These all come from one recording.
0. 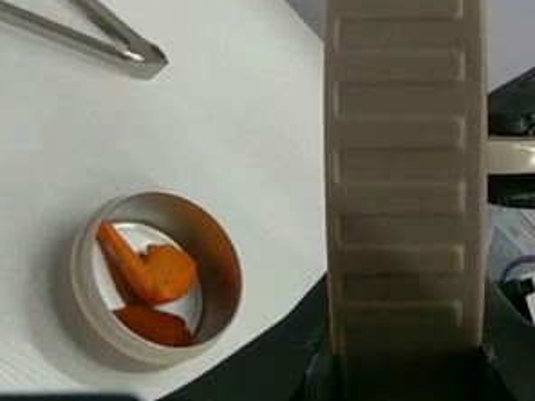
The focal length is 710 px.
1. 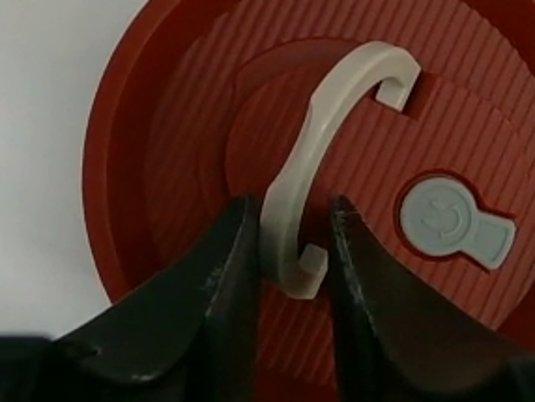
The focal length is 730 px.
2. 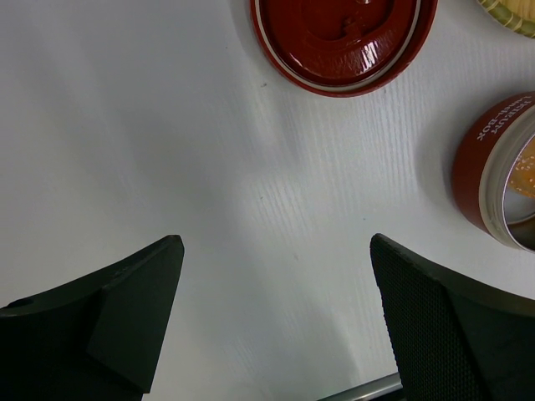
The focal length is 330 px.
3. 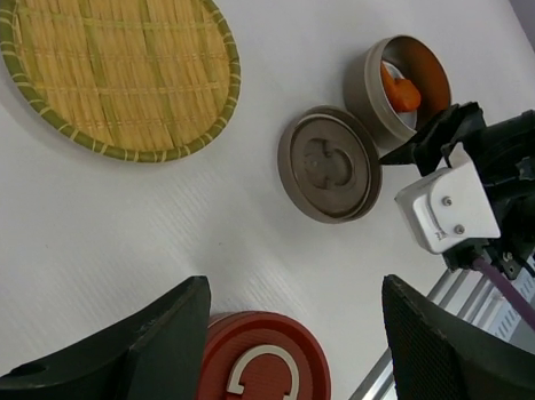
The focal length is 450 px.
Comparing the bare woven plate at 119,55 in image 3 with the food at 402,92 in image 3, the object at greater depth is the food.
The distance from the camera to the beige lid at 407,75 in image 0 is 8.5 centimetres.
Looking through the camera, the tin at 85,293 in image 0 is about 44.7 centimetres away.
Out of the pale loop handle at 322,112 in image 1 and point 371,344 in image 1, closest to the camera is point 371,344 in image 1.
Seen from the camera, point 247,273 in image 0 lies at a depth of 58.2 centimetres.
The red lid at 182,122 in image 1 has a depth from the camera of 15.9 centimetres.
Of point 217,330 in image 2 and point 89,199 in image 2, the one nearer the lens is point 89,199 in image 2.
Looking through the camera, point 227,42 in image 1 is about 15.8 centimetres away.
